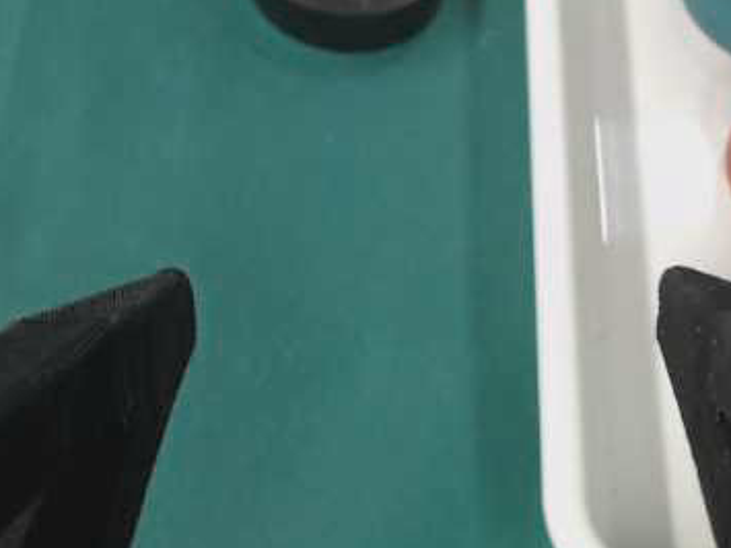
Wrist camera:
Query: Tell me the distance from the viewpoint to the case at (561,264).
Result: Approximately 336 mm.
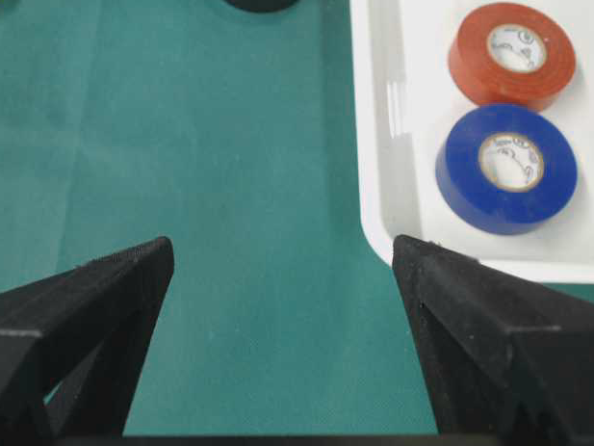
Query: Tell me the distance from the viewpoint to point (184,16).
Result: Approximately 390 mm.
